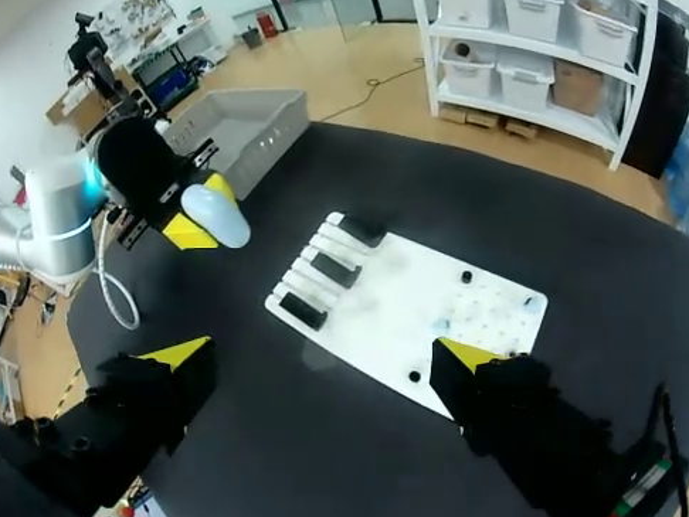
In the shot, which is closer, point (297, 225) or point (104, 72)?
point (297, 225)

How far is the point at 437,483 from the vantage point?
219 mm

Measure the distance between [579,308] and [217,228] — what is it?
14.30 inches

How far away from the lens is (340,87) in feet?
6.644

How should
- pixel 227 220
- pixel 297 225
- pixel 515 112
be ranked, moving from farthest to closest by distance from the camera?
1. pixel 515 112
2. pixel 297 225
3. pixel 227 220

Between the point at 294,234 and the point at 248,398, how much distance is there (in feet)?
0.748

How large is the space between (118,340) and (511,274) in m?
0.602

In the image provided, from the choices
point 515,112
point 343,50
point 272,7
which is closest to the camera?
point 515,112

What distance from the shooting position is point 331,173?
18.03 inches

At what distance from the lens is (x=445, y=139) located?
58.29 inches

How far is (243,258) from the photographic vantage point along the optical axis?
1.360ft

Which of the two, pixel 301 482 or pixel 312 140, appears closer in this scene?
pixel 301 482

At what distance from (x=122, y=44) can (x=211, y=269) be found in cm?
397.7

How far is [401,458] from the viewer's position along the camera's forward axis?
24.2 cm

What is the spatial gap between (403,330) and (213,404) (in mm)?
246

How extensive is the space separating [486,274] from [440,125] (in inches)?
59.70

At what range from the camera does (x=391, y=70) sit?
6.555 feet

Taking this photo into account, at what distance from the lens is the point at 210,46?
126.32 inches

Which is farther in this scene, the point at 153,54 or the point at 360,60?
the point at 153,54

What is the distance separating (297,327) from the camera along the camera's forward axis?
33.9 cm

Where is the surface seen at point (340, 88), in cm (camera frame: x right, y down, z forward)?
(-1.9, -128.2, 200.9)

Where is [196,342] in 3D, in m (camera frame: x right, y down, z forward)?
(-0.052, 0.031, 0.095)

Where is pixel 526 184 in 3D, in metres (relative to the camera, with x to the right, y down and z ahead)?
(0.255, -0.098, 0.353)
